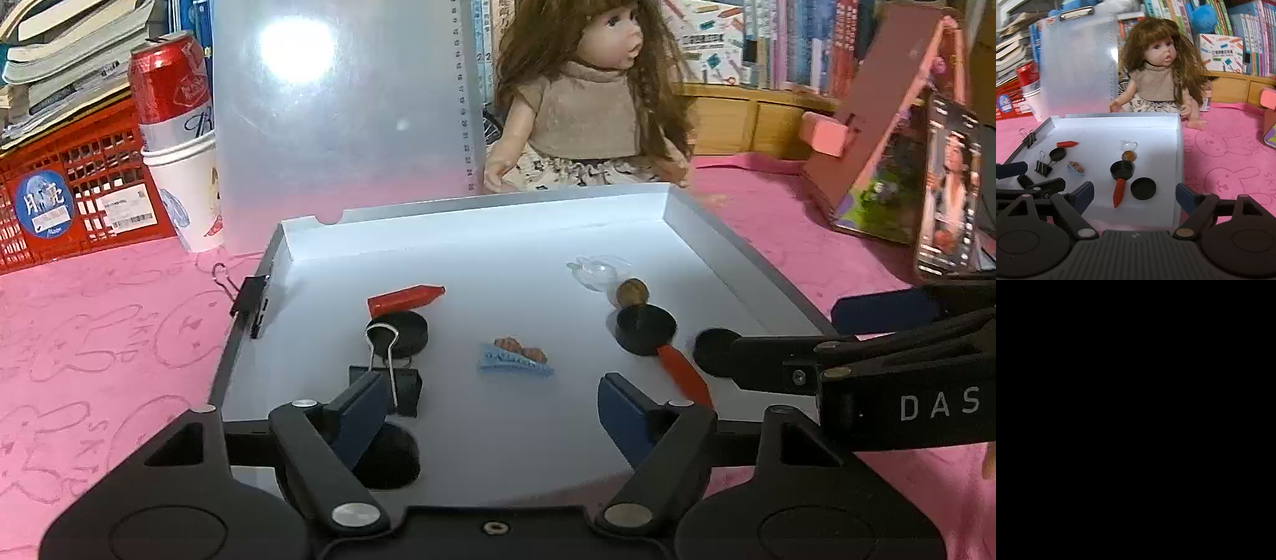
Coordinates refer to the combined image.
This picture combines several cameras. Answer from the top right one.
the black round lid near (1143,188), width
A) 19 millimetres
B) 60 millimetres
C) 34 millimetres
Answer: C
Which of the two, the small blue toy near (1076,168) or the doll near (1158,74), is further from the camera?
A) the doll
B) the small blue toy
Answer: A
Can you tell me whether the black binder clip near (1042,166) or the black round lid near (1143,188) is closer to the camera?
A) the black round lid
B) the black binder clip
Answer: A
